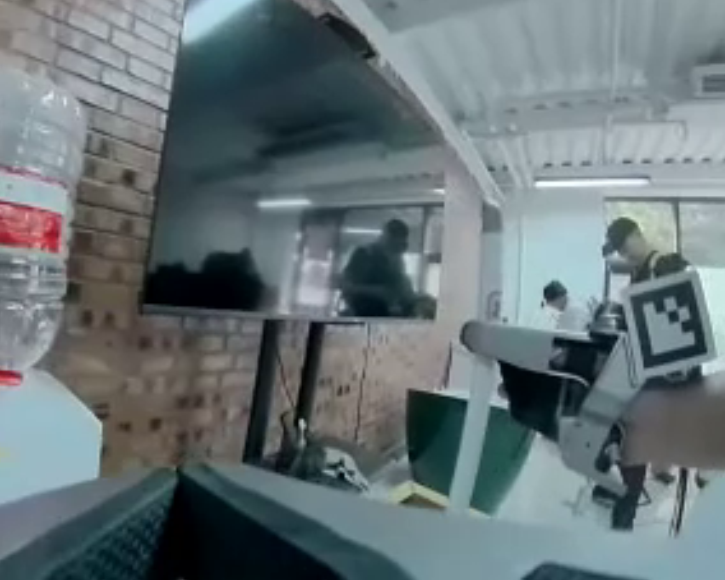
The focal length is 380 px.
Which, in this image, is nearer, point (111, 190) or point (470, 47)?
point (111, 190)

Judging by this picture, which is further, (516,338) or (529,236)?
(529,236)

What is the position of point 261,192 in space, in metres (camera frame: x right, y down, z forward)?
(-0.183, -0.186, 0.710)

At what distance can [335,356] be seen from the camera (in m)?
1.889

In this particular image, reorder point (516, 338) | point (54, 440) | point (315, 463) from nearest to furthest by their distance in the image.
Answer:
point (516, 338)
point (54, 440)
point (315, 463)

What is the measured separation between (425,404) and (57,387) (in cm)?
199.8

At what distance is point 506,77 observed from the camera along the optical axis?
10.965 ft

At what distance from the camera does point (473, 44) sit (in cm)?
286.9

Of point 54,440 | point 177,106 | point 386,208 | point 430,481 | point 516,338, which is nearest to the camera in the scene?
point 516,338

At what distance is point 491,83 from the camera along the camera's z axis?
344.1cm

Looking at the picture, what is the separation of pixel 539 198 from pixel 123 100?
5.726 meters

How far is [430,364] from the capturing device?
3.368 meters

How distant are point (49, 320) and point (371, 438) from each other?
226.3 centimetres

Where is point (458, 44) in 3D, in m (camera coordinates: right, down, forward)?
(0.864, -1.829, 2.866)

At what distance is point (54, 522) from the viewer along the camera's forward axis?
57 millimetres

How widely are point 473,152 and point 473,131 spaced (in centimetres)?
21.6

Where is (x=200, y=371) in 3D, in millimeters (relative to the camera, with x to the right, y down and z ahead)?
(-480, 263, 1110)

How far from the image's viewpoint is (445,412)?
86.35 inches

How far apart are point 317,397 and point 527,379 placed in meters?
1.532

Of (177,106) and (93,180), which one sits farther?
(93,180)

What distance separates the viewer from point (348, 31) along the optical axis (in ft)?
3.400

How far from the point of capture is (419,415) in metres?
2.258

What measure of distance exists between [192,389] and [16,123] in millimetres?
941
